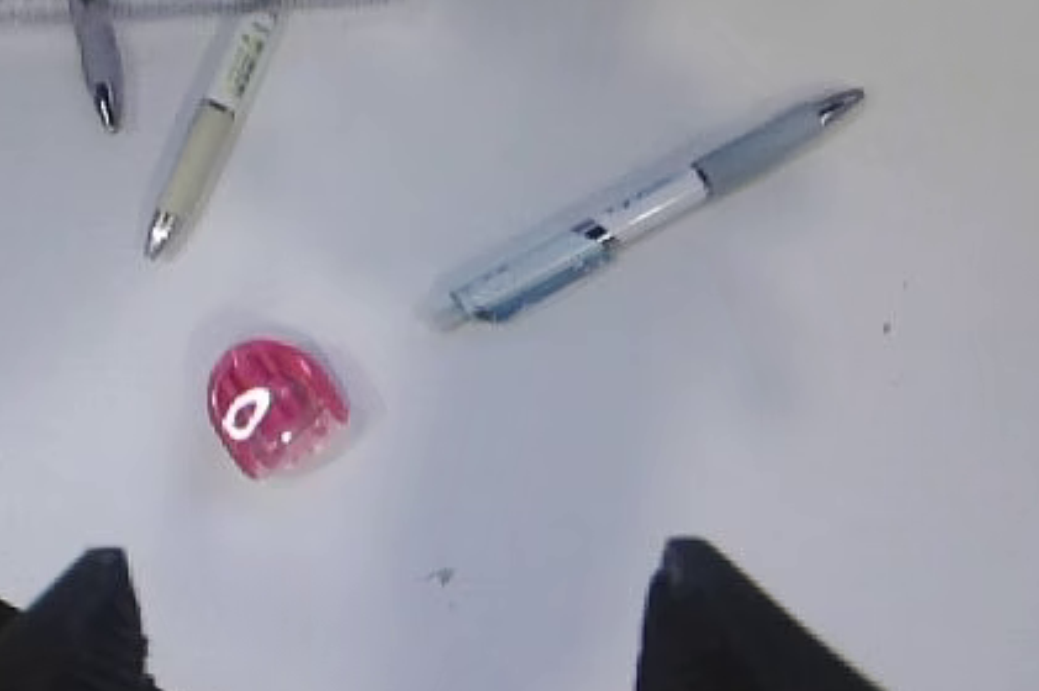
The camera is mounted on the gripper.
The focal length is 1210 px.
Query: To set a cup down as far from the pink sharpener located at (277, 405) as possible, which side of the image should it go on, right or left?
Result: right
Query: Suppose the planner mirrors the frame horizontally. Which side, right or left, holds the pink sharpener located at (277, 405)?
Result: right
